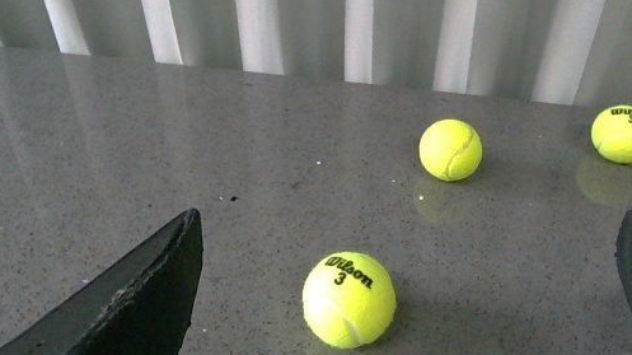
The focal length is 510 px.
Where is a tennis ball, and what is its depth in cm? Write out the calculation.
Position in the image: (350, 298)
Edges: (349, 252), (349, 348)
Apparent size = 348 - 252 = 96 px
Actual size ≈ 6.5 cm
Depth = focal length * actual size / apparent size = 510 * 6.5 / 96 = 34.5 cm
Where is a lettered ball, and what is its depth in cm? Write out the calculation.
Position in the image: (623, 130)
Edges: (624, 104), (624, 163)
Apparent size = 163 - 104 = 59 px
Actual size ≈ 6.9 cm
Depth = focal length * actual size / apparent size = 510 * 6.9 / 59 = 59.6 cm
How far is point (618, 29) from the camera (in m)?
0.65
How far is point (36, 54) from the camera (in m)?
0.79
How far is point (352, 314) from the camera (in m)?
0.34
